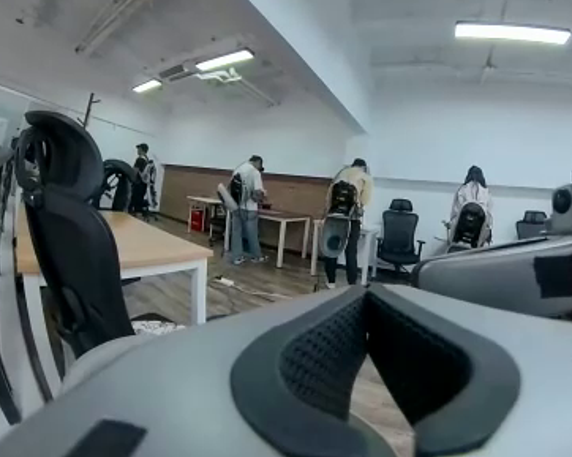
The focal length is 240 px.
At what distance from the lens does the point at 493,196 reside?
89.10 inches

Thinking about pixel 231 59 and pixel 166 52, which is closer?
pixel 231 59

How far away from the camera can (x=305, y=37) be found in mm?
1447

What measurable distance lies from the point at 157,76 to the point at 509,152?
5744mm

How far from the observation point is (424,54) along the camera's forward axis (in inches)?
84.93

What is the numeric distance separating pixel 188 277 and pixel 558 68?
517.5 cm

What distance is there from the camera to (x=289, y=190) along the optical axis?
391.3cm

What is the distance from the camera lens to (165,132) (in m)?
5.62

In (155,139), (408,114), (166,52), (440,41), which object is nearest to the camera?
(440,41)

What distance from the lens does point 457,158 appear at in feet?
8.02

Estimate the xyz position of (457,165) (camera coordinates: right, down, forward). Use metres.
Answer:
(2.194, -0.760, 2.458)

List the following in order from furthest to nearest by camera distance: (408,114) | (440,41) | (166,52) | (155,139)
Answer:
(155,139) > (166,52) > (408,114) > (440,41)

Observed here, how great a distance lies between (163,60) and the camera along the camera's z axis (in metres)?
3.90

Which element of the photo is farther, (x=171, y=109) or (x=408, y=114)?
(x=171, y=109)

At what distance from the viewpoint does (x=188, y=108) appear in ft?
16.77

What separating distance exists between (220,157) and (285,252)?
7.382 feet

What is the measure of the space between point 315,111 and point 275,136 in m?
0.82

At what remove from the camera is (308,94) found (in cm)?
354.4

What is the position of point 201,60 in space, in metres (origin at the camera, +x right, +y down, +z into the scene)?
(-1.392, -2.315, 3.026)

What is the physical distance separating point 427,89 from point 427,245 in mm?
2252

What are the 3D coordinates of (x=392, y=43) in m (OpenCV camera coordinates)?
(1.207, -2.308, 2.176)

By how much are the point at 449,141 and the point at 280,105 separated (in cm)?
286.4

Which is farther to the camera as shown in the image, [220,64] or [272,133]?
[272,133]
